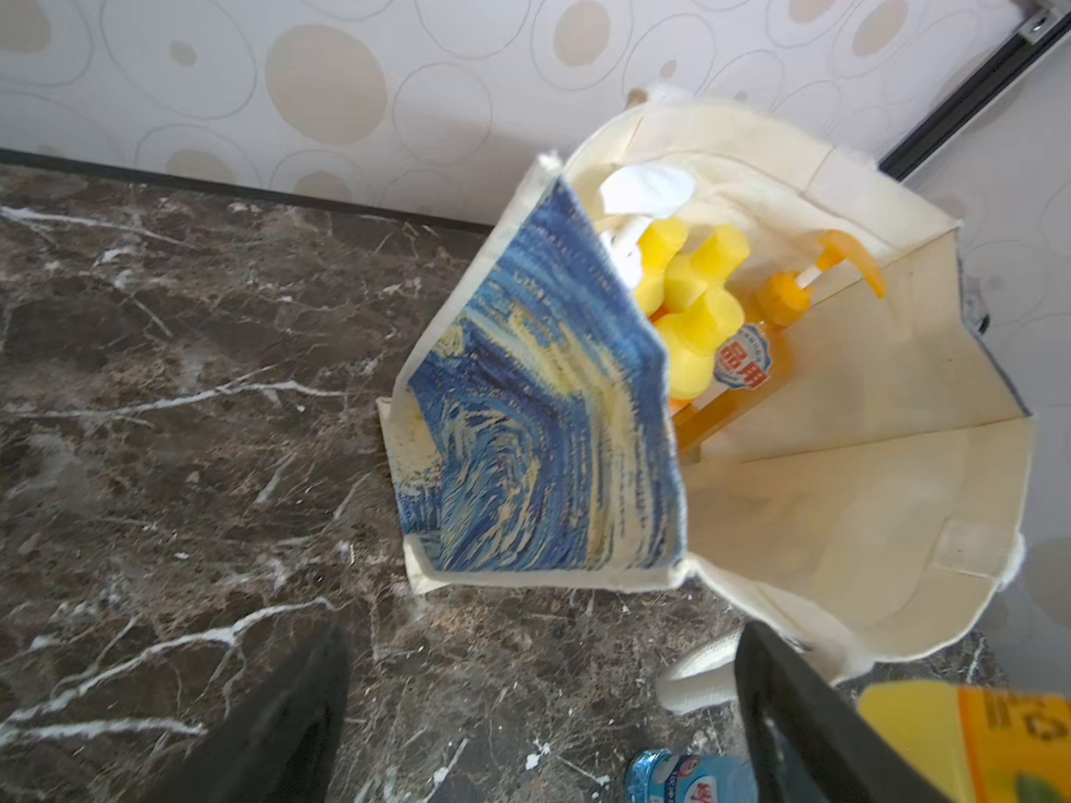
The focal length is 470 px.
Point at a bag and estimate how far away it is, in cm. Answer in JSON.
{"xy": [840, 516], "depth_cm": 33.9}
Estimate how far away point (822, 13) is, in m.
0.505
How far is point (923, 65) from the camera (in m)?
0.592
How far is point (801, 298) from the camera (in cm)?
33.2
